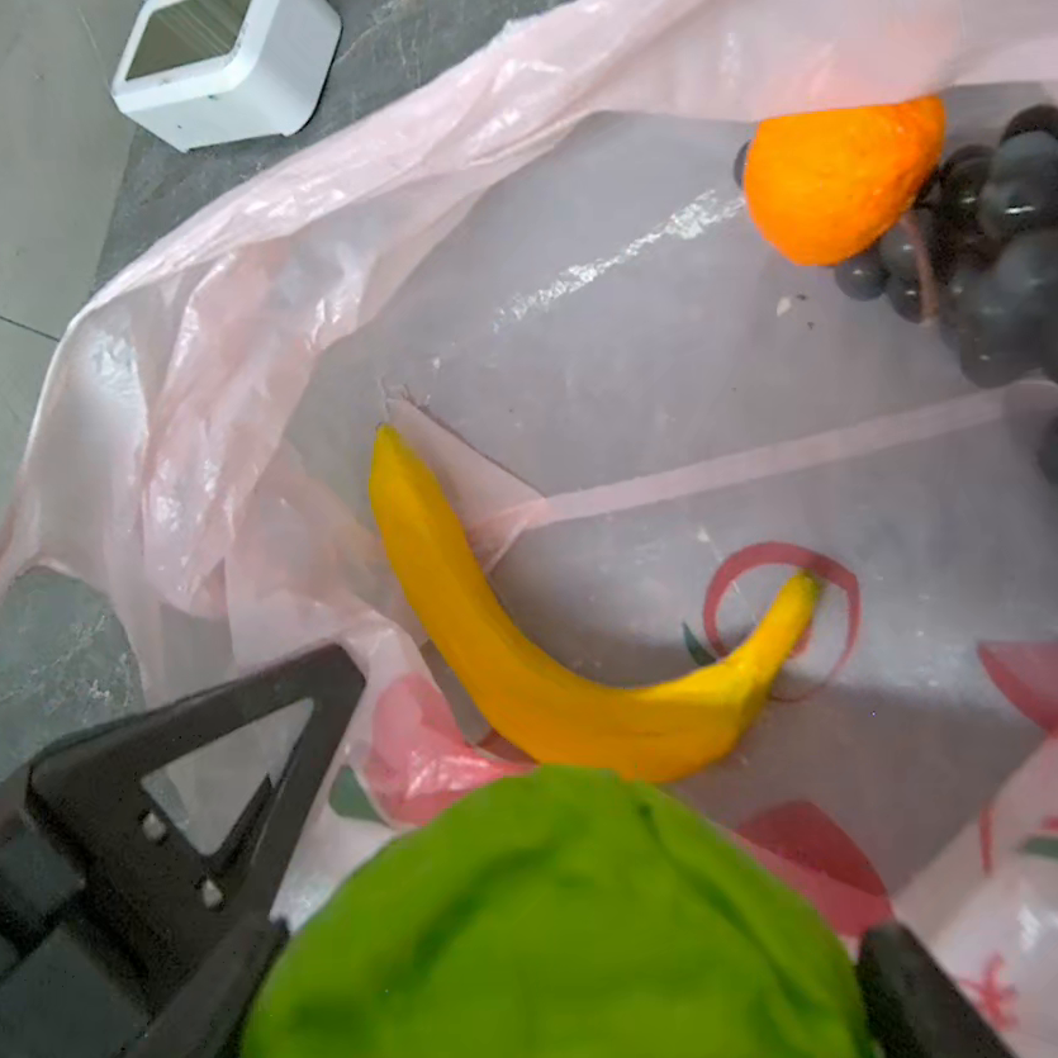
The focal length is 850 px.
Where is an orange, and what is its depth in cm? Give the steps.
Pixel: (841, 170)
Opposite edges: (746, 198), (930, 173)
Apparent size = sqrt((930 - 746)^2 + (198 - 173)^2) = 186 px
True size: about 4.6 cm
Depth = focal length * true size / apparent size = 850 * 4.6 / 186 = 21.0 cm
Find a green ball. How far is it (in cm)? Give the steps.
Pixel: (554, 1030)
Opposite edges: (257, 1000), (860, 1000)
Apparent size = 860 - 257 = 603 px
True size: about 5.2 cm
Depth = focal length * true size / apparent size = 850 * 5.2 / 603 = 7.3 cm
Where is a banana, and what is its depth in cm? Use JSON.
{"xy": [655, 730], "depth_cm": 25.4}
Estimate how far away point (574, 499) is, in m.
0.315
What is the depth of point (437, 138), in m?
0.186
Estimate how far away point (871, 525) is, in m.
0.257
